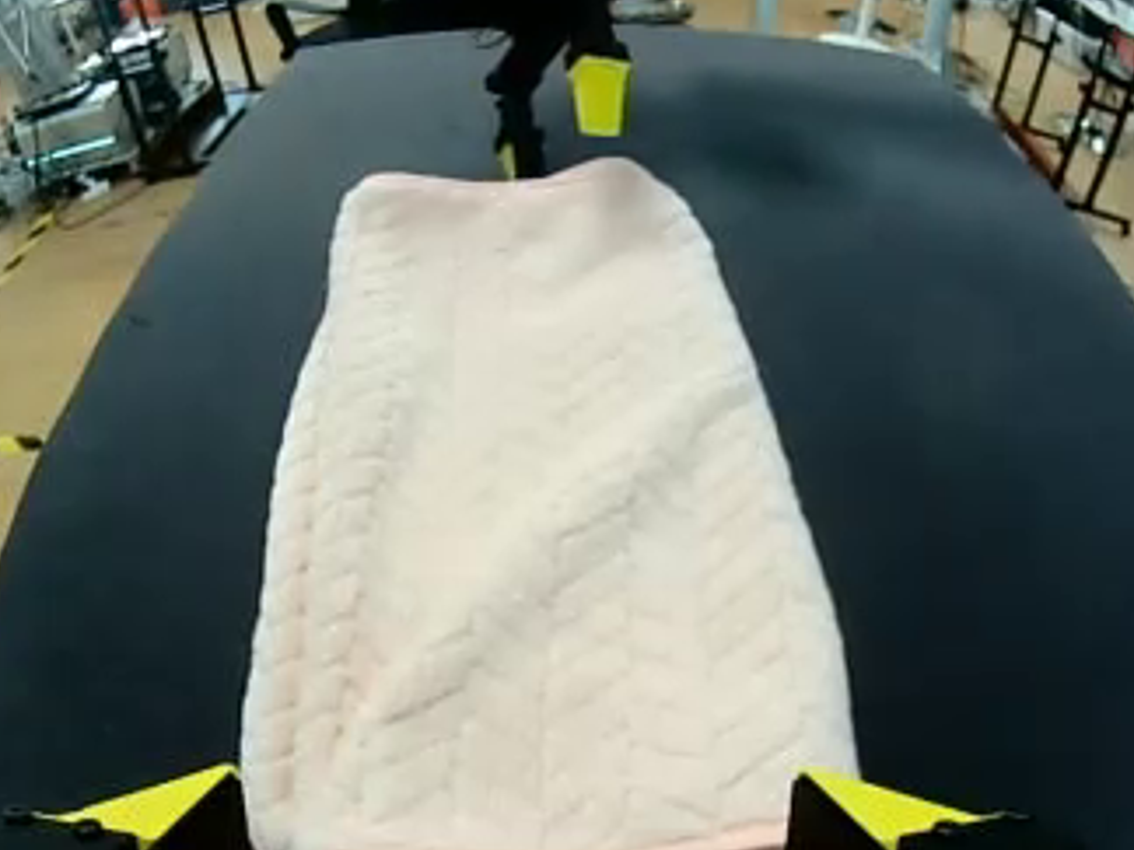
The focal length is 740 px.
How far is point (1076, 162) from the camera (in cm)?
178.7
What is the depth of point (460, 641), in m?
0.236
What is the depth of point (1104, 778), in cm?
20.3
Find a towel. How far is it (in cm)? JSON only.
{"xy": [551, 680], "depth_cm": 22.6}
